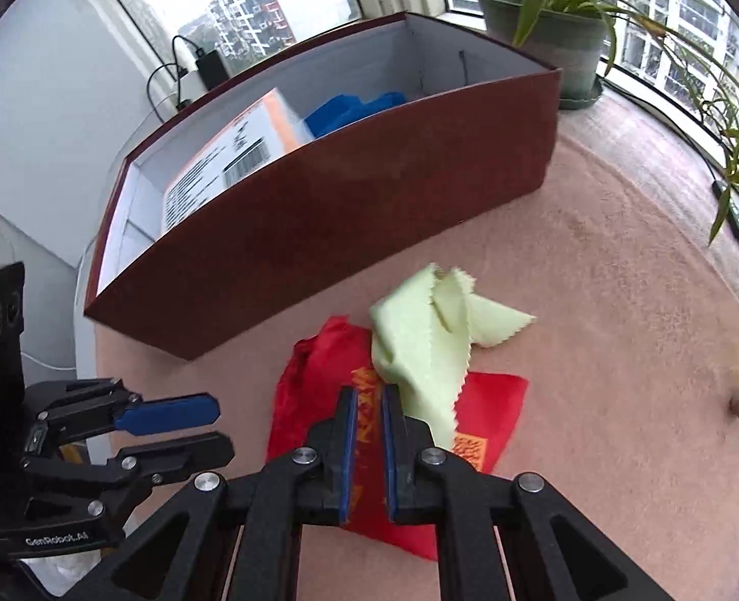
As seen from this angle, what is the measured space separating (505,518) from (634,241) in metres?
0.222

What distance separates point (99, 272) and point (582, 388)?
1.009 feet

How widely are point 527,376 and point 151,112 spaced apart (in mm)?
526

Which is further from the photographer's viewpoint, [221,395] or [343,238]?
[221,395]

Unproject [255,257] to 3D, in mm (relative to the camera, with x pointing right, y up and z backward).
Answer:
(-62, 24, -163)

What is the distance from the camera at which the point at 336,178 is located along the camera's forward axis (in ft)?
0.464

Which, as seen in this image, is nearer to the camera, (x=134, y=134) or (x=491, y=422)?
(x=491, y=422)

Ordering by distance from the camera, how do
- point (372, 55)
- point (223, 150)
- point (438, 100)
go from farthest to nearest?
point (372, 55) → point (223, 150) → point (438, 100)

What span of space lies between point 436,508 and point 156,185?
1.146 ft

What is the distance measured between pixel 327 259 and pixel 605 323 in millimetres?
181

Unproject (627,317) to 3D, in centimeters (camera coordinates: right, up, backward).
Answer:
(16.7, -0.9, -15.4)

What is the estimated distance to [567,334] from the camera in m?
0.162

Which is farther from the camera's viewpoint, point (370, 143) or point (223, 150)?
point (223, 150)

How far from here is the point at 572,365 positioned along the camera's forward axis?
0.154 metres

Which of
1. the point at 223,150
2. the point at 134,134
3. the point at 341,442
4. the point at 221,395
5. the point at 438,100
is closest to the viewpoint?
the point at 341,442

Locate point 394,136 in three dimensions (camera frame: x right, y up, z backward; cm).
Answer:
(1.1, 7.6, -13.3)

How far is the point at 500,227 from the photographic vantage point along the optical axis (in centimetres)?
20.2

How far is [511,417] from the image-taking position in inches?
5.02

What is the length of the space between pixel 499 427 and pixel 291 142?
0.163 meters

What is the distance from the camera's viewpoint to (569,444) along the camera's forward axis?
137 millimetres

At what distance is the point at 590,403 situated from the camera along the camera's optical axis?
142 millimetres

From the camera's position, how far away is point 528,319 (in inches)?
6.38

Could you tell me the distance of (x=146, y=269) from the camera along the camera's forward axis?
0.133 metres
